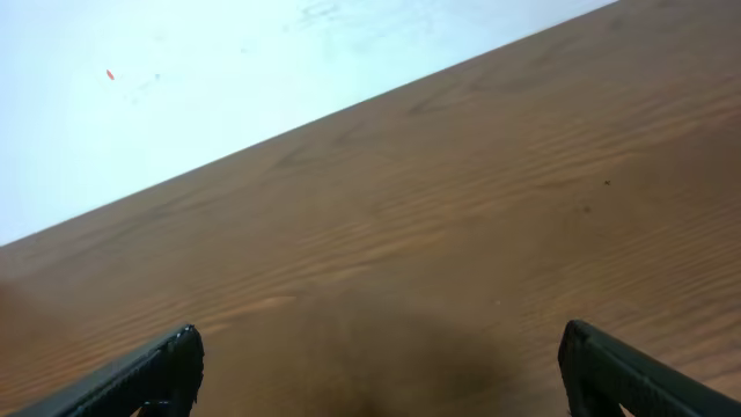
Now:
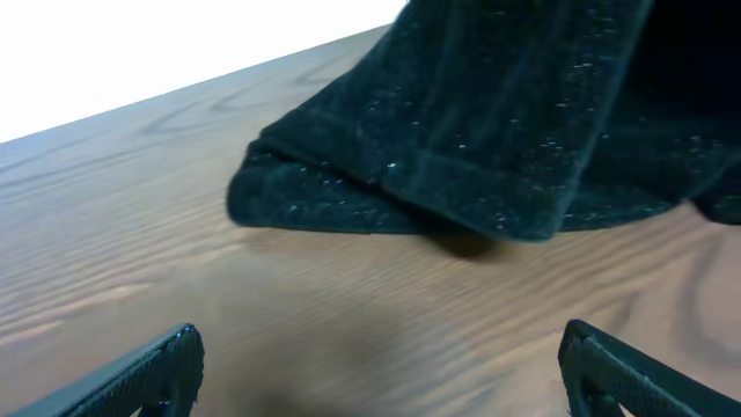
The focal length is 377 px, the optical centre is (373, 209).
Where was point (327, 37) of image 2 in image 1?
[438, 67]
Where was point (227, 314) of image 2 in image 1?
[359, 329]
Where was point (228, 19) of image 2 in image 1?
[350, 60]
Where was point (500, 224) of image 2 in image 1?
moved
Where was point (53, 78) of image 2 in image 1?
[216, 122]
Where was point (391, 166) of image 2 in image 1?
moved
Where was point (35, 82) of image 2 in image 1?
[204, 127]
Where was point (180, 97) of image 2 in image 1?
[309, 132]
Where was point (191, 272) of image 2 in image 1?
[326, 289]
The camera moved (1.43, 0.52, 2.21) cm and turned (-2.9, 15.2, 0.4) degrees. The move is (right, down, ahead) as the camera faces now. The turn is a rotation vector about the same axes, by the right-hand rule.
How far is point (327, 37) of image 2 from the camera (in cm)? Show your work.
Same point in image 1: (438, 67)
Lens distortion: small
With the camera's turn undone = (438, 67) rotated by (2.9, -15.2, -0.4) degrees = (336, 46)
Disparity in x = 336 − 327 = 9 px, too small to triangulate
Depth by eye ≈ 60.7 cm
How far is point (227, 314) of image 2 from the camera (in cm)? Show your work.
Same point in image 1: (359, 329)
Lens distortion: small
With the camera's turn undone = (359, 329) rotated by (2.9, -15.2, -0.4) degrees = (257, 314)
Disparity in x = 257 − 227 = 30 px
Pixels from centre = 257 − 373 = -116 px
Depth = (focal length × move right − pixels from centre × move ahead) / disparity = (377 × 1.43 − (-116) × 2.21) / 30 = (539.11 − (-256.36)) / 30 = 795.47 / 30 = 26.5 cm
